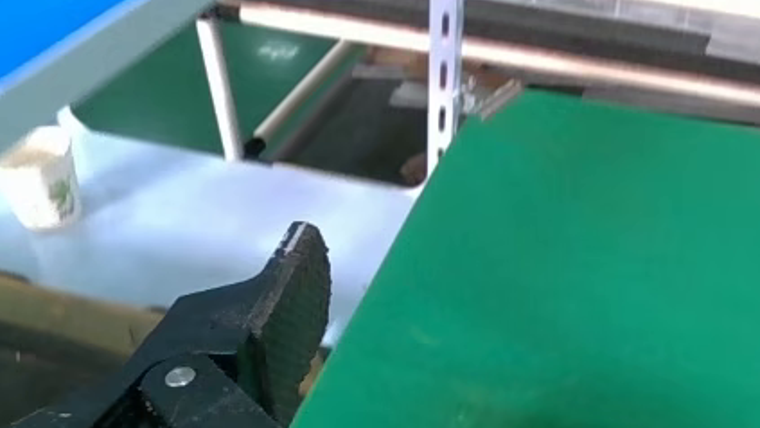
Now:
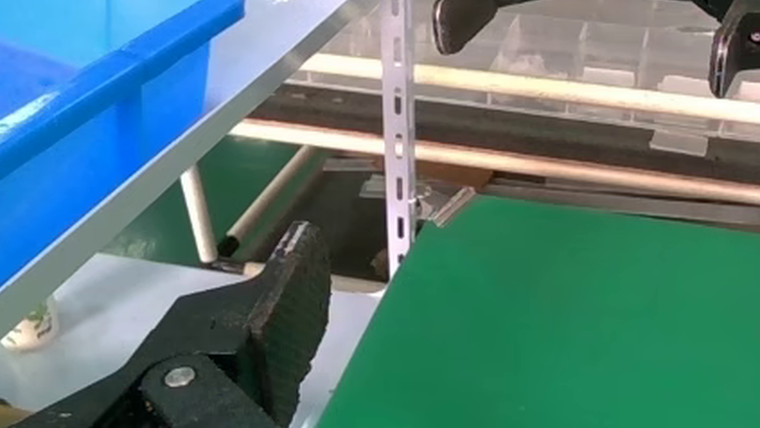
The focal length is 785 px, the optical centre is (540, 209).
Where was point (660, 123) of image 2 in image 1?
[717, 27]
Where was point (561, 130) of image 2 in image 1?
[610, 31]
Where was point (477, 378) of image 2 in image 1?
[523, 274]
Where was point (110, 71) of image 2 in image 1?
out of view
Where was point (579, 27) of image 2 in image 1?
out of view
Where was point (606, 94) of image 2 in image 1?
out of view
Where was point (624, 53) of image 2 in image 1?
out of view
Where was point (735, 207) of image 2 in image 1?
out of view
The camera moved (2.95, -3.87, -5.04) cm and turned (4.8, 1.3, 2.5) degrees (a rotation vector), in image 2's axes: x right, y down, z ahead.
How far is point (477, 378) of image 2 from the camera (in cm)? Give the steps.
Match in image 1: (523, 274)
Lens distortion: small
Corrected for the turn = (523, 274) rotated by (-4.8, -1.3, -2.5) degrees = (509, 342)
Shift in y = 342 - 378 = -36 px
Pixels from centre = 342 - 209 = 133 px
Depth = (focal length × move down - pixels from centre × move ahead) / shift = (785 × (-3.87) - 133 × (-5.04)) / (-36) = (-3037.95 - (-670.32)) / (-36) = -2367.63 / (-36) = 65.8 cm
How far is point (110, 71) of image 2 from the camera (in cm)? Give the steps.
Match in image 1: out of view, so can't triangulate
Depth by eye ≈ 29.2 cm
